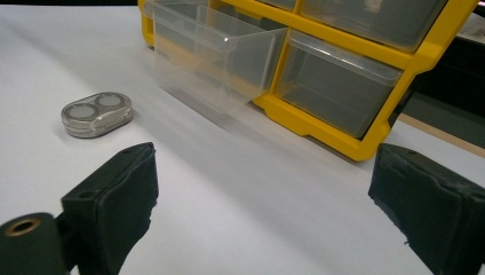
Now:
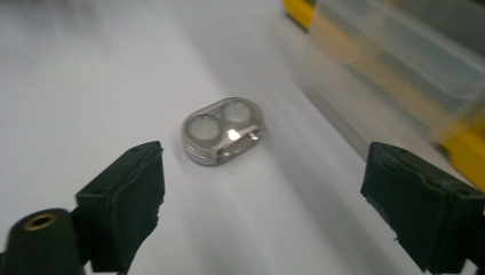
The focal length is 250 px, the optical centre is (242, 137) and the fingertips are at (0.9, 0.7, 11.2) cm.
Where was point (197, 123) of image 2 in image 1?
[75, 109]
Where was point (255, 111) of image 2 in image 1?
[125, 100]
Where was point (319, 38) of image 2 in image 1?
[164, 52]
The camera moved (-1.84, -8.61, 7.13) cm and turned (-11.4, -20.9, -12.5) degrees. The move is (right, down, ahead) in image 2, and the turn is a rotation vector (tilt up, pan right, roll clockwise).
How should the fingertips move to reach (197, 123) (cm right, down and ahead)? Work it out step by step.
In image 1: (75, 109)
Lens distortion: small
With the camera's turn undone = (75, 109) rotated by (11.4, 20.9, 12.5) degrees = (193, 41)
Disparity in y = 41 - 123 = -82 px
Pixels from centre = 41 - 137 = -96 px
Depth = (focal length · move down - pixels from centre · move ahead) / disparity = (250 · (-8.61) - (-96) · 7.13) / (-82) = (-2152.5 - (-684.48)) / (-82) = -1468.02 / (-82) = 17.9 cm
Right of the camera = (x - centre x) · depth / focal length = (197 - 242) · 17.9 / 250 = -3.2 cm
Down from the camera = (y - centre y) · depth / focal length = (123 - 137) · 17.9 / 250 = -1.0 cm
Offset = (right, down, depth) - fingertips = (-3.2, -1.0, 17.9) - (0.9, 0.7, 11.2) = (-4.1, -1.7, 6.7) cm
Between the fingers? no
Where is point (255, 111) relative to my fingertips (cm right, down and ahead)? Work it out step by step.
In image 1: (125, 100)
Lens distortion: small
With the camera's turn undone = (125, 100) rotated by (11.4, 20.9, 12.5) degrees = (235, 38)
Disparity in y = 38 - 111 = -73 px
Pixels from centre = 38 - 137 = -99 px
Depth = (focal length · move down - pixels from centre · move ahead) / disparity = (250 · (-8.61) - (-99) · 7.13) / (-73) = (-2152.5 - (-705.87)) / (-73) = -1446.63 / (-73) = 19.8 cm
Right of the camera = (x - centre x) · depth / focal length = (255 - 242) · 19.8 / 250 = 1.0 cm
Down from the camera = (y - centre y) · depth / focal length = (111 - 137) · 19.8 / 250 = -2.1 cm
Offset = (right, down, depth) - fingertips = (1.0, -2.1, 19.8) - (0.9, 0.7, 11.2) = (0.1, -2.8, 8.6) cm
Between the fingers? no
